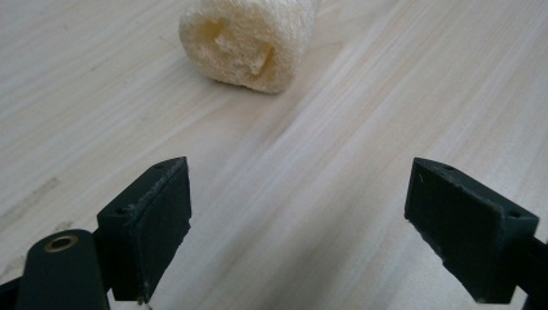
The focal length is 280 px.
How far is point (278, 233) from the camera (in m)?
0.133
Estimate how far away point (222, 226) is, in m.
0.135
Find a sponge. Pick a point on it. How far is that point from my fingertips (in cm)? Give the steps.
Where the fingertips would meet: at (299, 171), depth ≈ 11.2 cm
Sponge: at (248, 40), depth ≈ 13.3 cm
Ahead = object depth - fingertip depth = 13.3 - 11.2 = 2.1 cm
Right of the fingertips ≈ -2.2 cm
Down from the fingertips ≈ -6.1 cm
Total distance = √(ahead² + right² + down²) = √(2.1² + (-2.2)² + (-6.1)²) = 6.8 cm
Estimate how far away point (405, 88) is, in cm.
17.3
